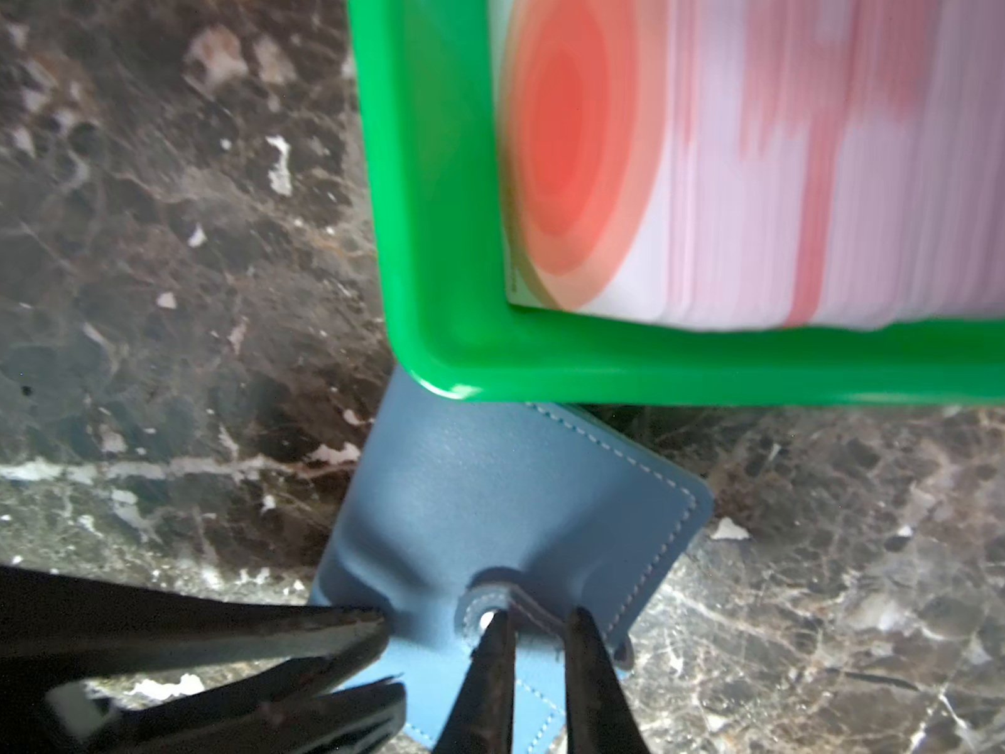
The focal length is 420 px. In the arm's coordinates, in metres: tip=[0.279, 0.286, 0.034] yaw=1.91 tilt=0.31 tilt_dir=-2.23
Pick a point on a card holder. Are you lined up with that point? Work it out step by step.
Card holder: pixel (506, 496)
Where the gripper would land: (539, 624)
Offset right in the image ≈ -0.008 m
Offset up in the image ≈ 0.027 m
Image right, in the arm's axes = (cos(yaw), sin(yaw)) = (cos(1.91), sin(1.91)) = (-0.333, 0.943)
Image up, in the arm's axes = (-sin(yaw), cos(yaw)) = (-0.943, -0.333)
Move = offset right × image right + offset up × image up = -0.008 × (-0.333, 0.943) + 0.027 × (-0.943, -0.333) = (-0.023, -0.017) m
Goal = tip + move = (0.279, 0.286) + (-0.023, -0.017) = (0.256, 0.269) m
Length of the move = √((-0.023)² + (-0.017)²) = 0.029 m
Lined up (within 0.02 m)? 0.029 ≥ 0.02, so no
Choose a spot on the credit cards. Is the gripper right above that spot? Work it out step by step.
Credit cards: pixel (787, 163)
Where the gripper would land: (539, 624)
Offset right in the image ≈ 0.031 m
Offset up in the image ≈ 0.082 m
Image right, in the arm's axes = (cos(yaw), sin(yaw)) = (cos(1.91), sin(1.91)) = (-0.333, 0.943)
Image up, in the arm's axes = (-sin(yaw), cos(yaw)) = (-0.943, -0.333)
Move = offset right × image right + offset up × image up = 0.031 × (-0.333, 0.943) + 0.082 × (-0.943, -0.333) = (-0.088, 0.002) m
Goal = tip + move = (0.279, 0.286) + (-0.088, 0.002) = (0.191, 0.288) m
Length of the move = √((-0.088)² + 0.002²) = 0.088 m
Lined up (within 0.02 m)? 0.088 ≥ 0.02, so no
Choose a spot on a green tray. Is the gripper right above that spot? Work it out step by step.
Green tray: pixel (434, 196)
Where the gripper would land: (539, 624)
Offset right in the image ≈ -0.015 m
Offset up in the image ≈ 0.083 m
Image right, in the arm's axes = (cos(yaw), sin(yaw)) = (cos(1.91), sin(1.91)) = (-0.333, 0.943)
Image up, in the arm's axes = (-sin(yaw), cos(yaw)) = (-0.943, -0.333)
Move = offset right × image right + offset up × image up = -0.015 × (-0.333, 0.943) + 0.083 × (-0.943, -0.333) = (-0.073, -0.042) m
Goal = tip + move = (0.279, 0.286) + (-0.073, -0.042) = (0.206, 0.244) m
Length of the move = √((-0.073)² + (-0.042)²) = 0.084 m
Lined up (within 0.02 m)? 0.084 ≥ 0.02, so no
